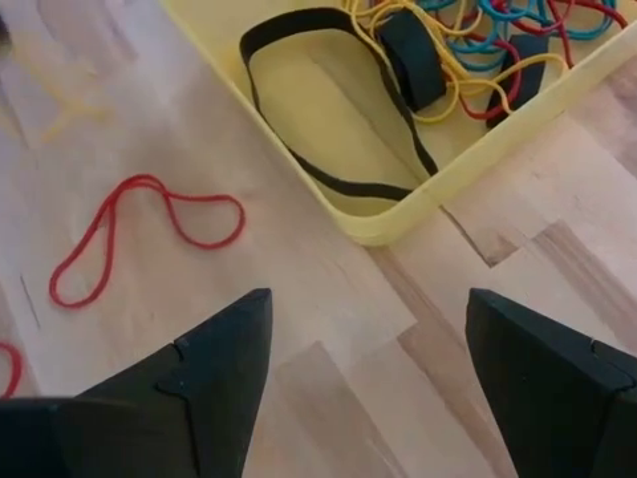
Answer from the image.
the depth at the point at (297, 442) in inches? Round it. Format: JSON
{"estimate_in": 8}
Which one is deeper in the image, the point at (462, 445) or the point at (288, 311)? Format: JSON
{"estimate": "point at (288, 311)"}
What's the depth of the point at (27, 312) in this frame in inches? Round it. Format: JSON
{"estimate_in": 9}
